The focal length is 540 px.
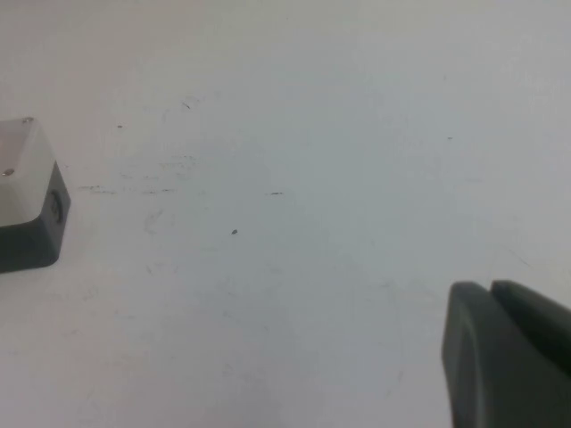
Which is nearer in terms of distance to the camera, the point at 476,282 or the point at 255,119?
the point at 476,282

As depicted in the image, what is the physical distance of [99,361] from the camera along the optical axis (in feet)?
0.893

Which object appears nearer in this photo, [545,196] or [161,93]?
[545,196]

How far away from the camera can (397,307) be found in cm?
28.4

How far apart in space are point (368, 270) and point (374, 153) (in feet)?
0.392

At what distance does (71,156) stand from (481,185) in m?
0.300

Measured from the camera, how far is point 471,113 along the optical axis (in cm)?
42.6

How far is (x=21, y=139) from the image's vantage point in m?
0.317

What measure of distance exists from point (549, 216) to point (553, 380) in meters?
0.287

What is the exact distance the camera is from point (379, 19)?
23.10 inches

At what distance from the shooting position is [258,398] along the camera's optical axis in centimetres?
25.0

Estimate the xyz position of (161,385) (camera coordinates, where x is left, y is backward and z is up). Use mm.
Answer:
(56, -259, -79)

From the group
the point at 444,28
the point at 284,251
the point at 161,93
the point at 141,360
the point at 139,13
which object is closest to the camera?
the point at 141,360

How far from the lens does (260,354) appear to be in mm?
267

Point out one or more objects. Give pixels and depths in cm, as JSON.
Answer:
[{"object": "grey box", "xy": [25, 191], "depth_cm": 30.0}]

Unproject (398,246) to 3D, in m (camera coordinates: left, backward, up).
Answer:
(-0.071, -0.318, -0.016)

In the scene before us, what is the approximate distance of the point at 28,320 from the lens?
0.972ft
